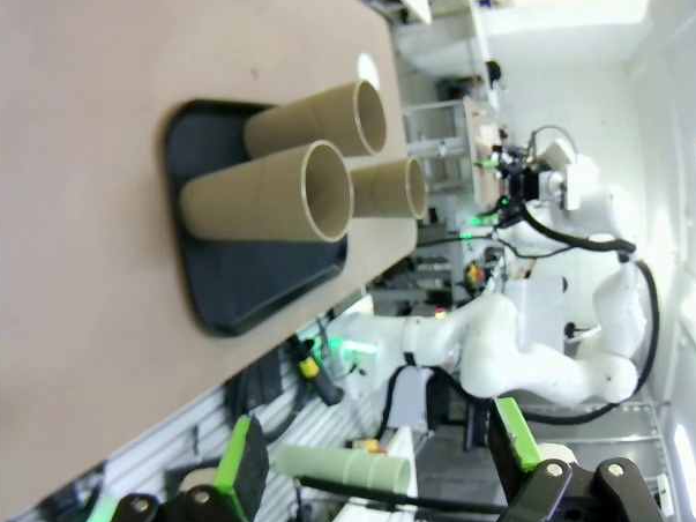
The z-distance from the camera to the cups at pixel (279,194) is thirteen inches.
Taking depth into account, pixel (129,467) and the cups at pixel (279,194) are seventeen inches apart.
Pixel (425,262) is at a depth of one hundred ten inches.
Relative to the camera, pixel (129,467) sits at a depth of eighteen inches.
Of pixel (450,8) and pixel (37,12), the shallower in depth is pixel (37,12).
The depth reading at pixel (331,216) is fifteen inches.
